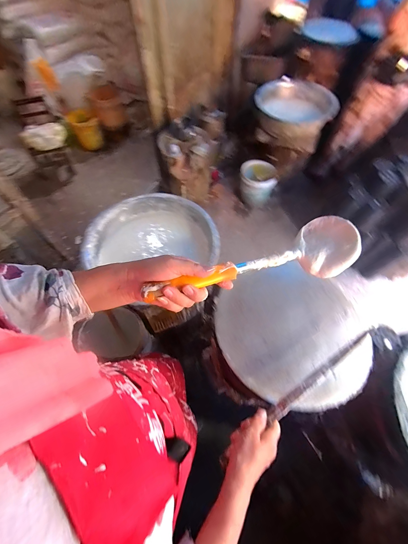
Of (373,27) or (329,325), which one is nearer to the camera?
(329,325)

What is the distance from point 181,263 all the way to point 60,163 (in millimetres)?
2368

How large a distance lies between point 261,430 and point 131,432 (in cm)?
24.2

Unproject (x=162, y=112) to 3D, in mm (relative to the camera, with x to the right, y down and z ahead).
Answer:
(-315, -1207, 1730)

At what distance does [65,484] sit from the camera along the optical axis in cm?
17.6

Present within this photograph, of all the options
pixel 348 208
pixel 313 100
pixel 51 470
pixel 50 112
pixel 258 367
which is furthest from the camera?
pixel 50 112

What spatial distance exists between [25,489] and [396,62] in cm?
218.1

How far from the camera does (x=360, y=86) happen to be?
4.904 feet

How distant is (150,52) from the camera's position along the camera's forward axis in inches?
54.50

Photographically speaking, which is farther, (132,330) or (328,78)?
(328,78)

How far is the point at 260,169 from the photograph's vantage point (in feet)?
5.661

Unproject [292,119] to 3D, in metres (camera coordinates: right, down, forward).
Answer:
(0.581, -0.993, 1.493)

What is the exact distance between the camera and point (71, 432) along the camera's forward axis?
0.210 m

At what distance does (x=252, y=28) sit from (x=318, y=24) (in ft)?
1.750

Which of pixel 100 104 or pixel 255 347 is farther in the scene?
pixel 100 104

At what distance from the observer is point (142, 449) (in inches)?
10.06

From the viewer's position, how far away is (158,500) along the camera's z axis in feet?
0.748

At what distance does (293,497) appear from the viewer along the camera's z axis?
103.4cm

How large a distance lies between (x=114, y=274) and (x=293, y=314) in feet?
1.419

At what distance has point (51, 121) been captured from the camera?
6.048 ft

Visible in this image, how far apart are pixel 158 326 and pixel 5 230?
36.33 inches

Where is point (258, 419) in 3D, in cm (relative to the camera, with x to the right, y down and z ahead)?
(9.7, 26.4, 41.0)

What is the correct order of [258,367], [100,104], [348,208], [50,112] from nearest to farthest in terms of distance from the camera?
[258,367] < [348,208] < [50,112] < [100,104]
